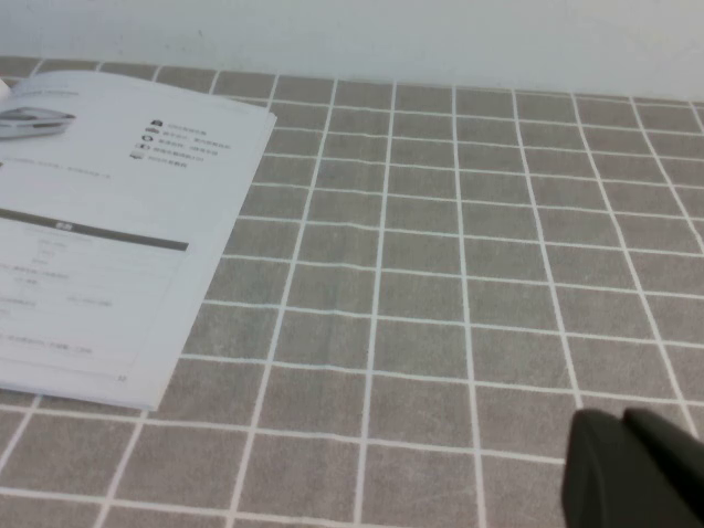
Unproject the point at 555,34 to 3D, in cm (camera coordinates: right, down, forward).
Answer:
(16.5, -18.6, 55.3)

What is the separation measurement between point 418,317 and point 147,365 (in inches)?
5.46

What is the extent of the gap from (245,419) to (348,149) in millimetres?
247

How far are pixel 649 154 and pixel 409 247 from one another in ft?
0.75

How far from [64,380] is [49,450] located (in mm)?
36

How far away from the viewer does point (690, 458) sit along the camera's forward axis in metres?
0.10

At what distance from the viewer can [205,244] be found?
1.280ft

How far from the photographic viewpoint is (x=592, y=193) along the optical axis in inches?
18.20

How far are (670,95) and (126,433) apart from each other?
1.701ft

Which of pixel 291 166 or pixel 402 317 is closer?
pixel 402 317

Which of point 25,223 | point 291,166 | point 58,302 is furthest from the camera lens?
point 291,166

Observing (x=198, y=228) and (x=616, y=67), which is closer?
(x=198, y=228)

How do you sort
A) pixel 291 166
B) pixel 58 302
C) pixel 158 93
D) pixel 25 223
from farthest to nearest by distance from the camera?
pixel 158 93 → pixel 291 166 → pixel 25 223 → pixel 58 302

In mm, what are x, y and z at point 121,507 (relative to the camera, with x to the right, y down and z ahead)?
(-90, 95, 261)

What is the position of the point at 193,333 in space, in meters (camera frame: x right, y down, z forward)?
(-0.079, 0.035, 0.335)

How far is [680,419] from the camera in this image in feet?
1.03

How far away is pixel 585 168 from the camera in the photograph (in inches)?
19.19

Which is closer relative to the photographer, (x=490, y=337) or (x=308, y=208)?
(x=490, y=337)

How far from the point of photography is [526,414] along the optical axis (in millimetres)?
309

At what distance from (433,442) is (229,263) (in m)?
0.16

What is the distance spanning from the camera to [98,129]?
0.47 m

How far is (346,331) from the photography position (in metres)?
0.34

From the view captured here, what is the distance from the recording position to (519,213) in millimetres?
438
